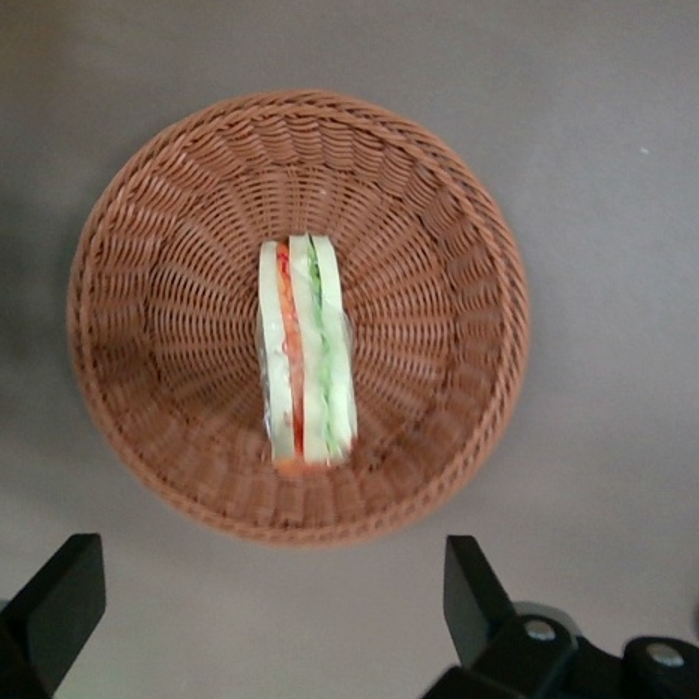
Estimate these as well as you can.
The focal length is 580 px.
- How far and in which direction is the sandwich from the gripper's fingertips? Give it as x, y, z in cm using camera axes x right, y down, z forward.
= (0.2, -5.4, 17.0)
